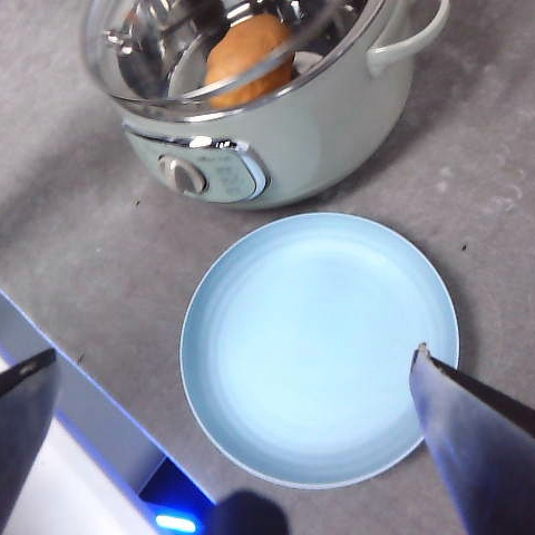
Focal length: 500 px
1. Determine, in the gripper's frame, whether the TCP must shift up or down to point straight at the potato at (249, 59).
up
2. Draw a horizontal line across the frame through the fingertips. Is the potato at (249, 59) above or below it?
above
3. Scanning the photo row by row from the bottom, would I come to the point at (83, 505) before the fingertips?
yes
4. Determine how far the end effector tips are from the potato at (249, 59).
12.2 inches
